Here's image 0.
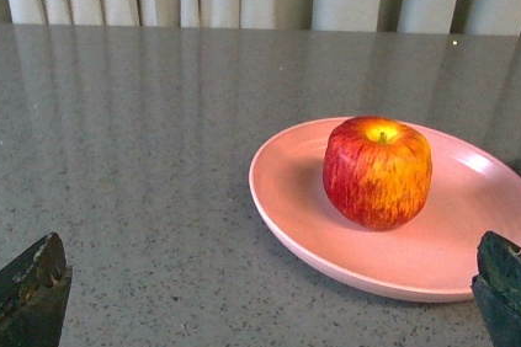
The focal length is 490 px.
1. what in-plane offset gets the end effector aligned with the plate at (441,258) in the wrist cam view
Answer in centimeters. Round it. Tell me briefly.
The offset is 13 centimeters right and 15 centimeters down.
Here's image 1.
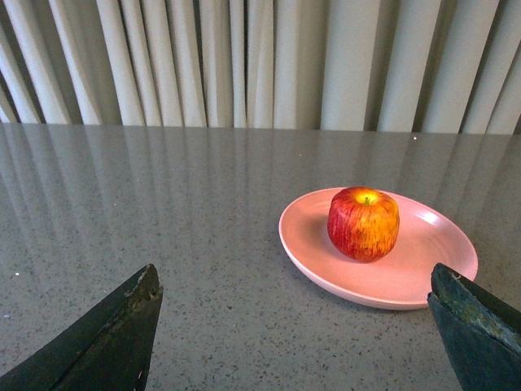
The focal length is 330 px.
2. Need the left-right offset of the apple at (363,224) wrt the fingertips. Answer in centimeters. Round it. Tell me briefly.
About 9 centimeters right, I think.
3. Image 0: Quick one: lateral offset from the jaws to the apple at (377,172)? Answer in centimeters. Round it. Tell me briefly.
9 centimeters right, roughly.
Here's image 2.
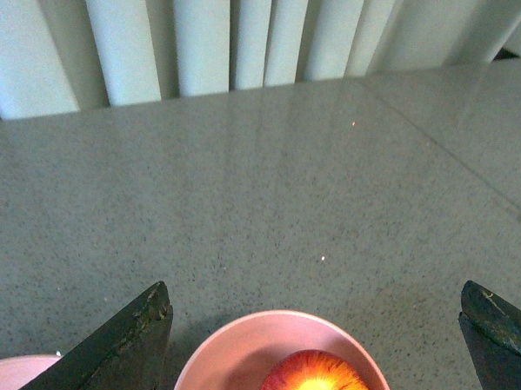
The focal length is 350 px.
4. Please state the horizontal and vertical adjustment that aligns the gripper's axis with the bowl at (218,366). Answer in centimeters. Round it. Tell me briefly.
Move 5 centimeters left and 13 centimeters down to align with the bowl at (218,366).
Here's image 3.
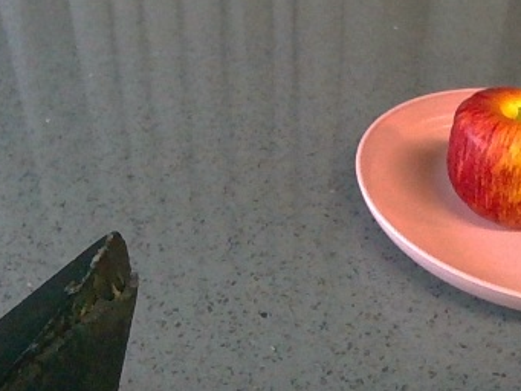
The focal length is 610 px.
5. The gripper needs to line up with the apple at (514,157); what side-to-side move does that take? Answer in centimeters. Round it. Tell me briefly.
9 centimeters right.
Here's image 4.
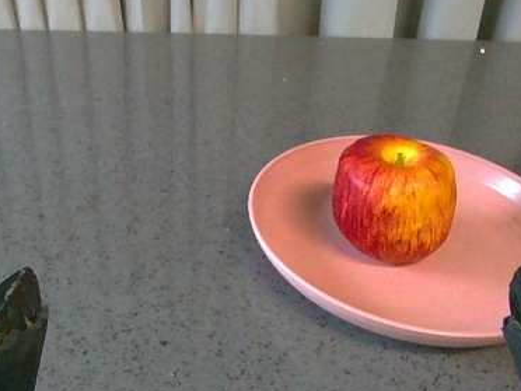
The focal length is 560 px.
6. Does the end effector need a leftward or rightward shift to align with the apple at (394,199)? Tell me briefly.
Going by the photo, right.
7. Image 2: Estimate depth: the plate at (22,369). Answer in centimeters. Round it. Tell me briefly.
Its depth is about 22 centimeters.
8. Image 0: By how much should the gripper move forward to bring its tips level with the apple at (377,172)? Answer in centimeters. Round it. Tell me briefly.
The apple at (377,172) is 17 centimeters ahead.
